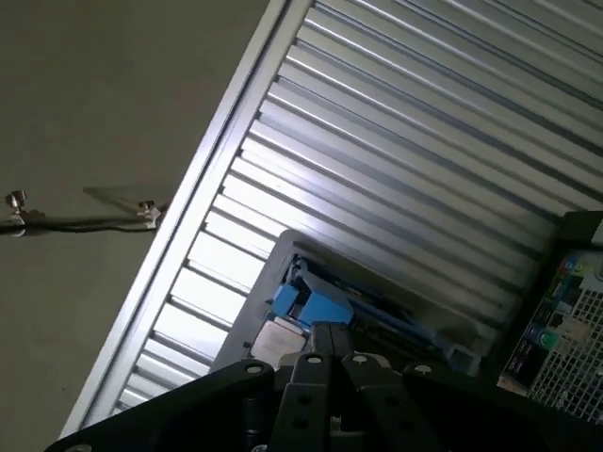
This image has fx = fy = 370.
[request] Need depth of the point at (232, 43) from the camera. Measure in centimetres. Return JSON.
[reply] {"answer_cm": 110.1}
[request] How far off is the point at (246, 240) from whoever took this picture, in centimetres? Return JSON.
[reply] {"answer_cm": 36.1}
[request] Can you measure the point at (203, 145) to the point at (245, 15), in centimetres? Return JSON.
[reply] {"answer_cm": 93.5}
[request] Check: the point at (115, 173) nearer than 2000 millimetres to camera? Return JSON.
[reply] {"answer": true}
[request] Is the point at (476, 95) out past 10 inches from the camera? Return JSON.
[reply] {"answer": true}
